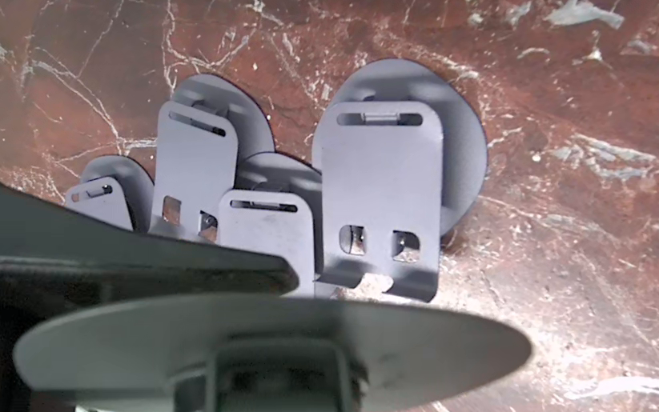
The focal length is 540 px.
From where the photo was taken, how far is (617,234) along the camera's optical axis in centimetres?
23.7

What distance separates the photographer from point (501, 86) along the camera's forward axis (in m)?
0.244

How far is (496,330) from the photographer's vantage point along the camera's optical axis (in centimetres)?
8.0

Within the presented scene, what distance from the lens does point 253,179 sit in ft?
1.009

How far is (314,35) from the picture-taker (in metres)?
0.277

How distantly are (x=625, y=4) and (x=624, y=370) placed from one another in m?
0.140

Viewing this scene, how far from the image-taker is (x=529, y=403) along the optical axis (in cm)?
26.8

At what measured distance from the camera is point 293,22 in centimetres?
28.1

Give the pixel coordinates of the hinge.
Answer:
[275,399]

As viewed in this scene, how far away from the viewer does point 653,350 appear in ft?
0.788

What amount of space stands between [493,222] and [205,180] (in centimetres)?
15.5

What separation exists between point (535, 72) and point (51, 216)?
200 millimetres

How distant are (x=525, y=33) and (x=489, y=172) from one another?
0.056m

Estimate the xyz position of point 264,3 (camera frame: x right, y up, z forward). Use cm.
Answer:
(-3.6, 9.8, 28.5)

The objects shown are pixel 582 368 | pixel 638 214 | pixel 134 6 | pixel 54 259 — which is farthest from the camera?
pixel 134 6

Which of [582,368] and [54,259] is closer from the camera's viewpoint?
[54,259]

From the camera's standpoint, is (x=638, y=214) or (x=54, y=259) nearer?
(x=54, y=259)

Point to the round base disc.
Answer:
(428, 357)

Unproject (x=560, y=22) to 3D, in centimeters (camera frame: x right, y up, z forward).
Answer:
(8.9, 6.7, 23.0)
